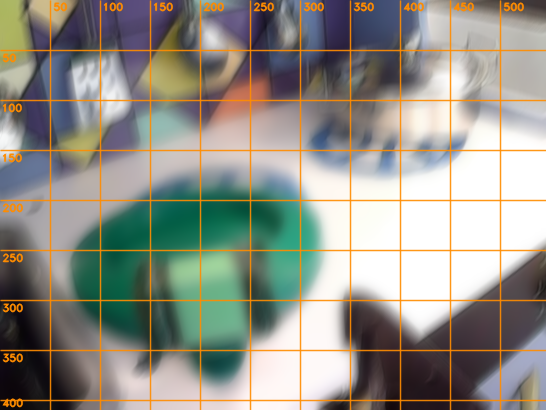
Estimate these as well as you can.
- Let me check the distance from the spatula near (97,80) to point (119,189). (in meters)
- 0.076 m
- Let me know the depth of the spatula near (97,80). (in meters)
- 0.361 m
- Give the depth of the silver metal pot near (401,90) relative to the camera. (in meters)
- 0.333 m
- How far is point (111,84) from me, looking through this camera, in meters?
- 0.371 m
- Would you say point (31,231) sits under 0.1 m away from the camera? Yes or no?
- No
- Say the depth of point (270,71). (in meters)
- 0.455 m
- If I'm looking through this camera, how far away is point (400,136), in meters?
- 0.340 m
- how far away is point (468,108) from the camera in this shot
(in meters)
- 0.341 m
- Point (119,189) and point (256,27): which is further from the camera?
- Point (256,27)
